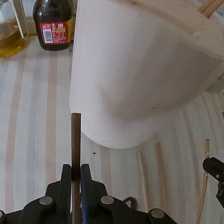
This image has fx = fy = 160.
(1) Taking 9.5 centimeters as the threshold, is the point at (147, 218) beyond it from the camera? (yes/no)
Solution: no
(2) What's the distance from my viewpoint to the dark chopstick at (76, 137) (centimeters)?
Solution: Its depth is about 10.5 centimeters.
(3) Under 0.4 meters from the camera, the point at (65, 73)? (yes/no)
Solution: yes
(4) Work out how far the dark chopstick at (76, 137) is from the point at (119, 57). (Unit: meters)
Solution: Somewhere around 0.059 meters.
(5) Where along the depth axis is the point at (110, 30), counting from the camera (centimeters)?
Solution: Depth: 8.8 centimeters.
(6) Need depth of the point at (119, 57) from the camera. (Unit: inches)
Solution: 3.9 inches or so.
